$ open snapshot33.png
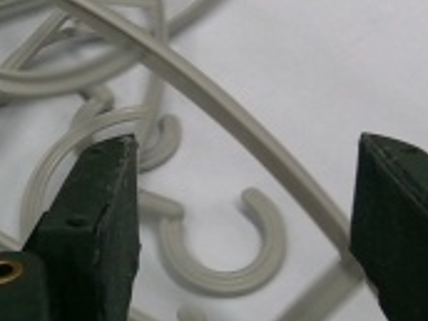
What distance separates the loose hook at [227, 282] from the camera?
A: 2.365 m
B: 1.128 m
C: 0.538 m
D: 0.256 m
D
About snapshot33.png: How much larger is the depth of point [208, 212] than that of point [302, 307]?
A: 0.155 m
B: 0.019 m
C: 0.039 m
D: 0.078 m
C
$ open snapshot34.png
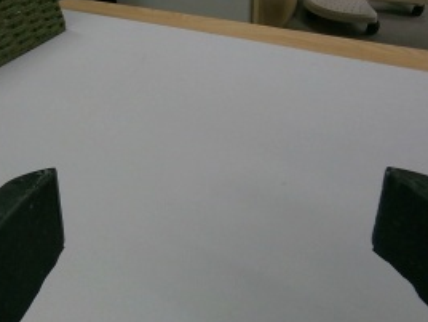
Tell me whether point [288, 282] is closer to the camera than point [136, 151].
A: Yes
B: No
A
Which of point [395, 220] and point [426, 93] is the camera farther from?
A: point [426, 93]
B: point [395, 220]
A
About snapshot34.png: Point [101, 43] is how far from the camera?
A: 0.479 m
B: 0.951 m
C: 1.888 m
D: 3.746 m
A
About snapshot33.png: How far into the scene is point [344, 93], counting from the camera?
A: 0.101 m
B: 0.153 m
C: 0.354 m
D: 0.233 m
C
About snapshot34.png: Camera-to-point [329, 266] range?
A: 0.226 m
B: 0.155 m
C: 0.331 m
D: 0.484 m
A
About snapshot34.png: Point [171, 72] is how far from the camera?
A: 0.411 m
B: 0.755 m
A
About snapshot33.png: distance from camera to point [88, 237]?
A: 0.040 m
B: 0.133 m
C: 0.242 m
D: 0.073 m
D
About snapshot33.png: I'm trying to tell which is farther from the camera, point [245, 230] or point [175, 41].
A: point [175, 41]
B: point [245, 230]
A
